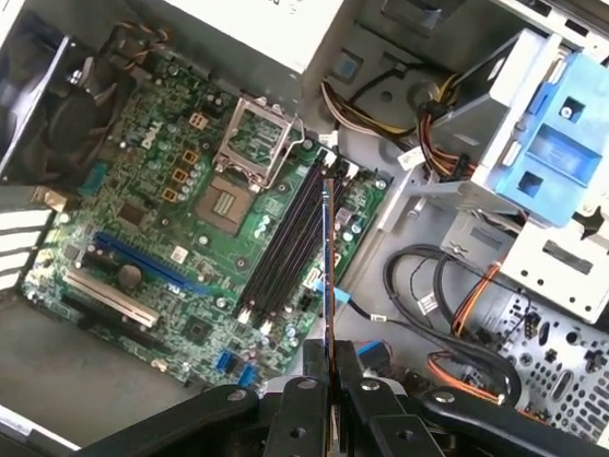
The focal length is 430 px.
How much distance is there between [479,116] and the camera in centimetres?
26.2

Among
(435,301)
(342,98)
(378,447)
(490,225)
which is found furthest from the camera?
(435,301)

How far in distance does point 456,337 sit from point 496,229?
3.80 inches

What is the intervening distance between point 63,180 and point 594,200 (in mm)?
331

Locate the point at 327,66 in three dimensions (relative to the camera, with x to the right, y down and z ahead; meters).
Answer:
(0.018, -0.126, 0.332)

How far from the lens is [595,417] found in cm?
25.2

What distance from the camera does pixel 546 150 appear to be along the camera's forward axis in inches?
8.85

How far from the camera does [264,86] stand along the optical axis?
1.022 ft

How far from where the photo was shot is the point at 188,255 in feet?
1.240

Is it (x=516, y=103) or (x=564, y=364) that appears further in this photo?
(x=564, y=364)

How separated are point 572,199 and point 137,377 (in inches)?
13.48

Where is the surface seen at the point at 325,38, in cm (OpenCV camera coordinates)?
(1.2, -10.6, 23.8)

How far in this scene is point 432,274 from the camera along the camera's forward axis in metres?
0.392

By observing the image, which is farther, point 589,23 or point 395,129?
point 395,129

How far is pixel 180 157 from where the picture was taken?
0.371m

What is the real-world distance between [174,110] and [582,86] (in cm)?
29.6

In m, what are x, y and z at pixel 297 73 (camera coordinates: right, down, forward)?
(-0.004, -0.084, 0.232)

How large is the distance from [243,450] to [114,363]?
30.7 centimetres

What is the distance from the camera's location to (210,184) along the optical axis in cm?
37.2

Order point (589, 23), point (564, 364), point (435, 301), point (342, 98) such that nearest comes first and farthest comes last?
point (589, 23)
point (564, 364)
point (342, 98)
point (435, 301)

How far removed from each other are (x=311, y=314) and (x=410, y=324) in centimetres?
8.8

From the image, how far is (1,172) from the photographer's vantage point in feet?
0.752

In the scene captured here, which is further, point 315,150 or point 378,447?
point 315,150
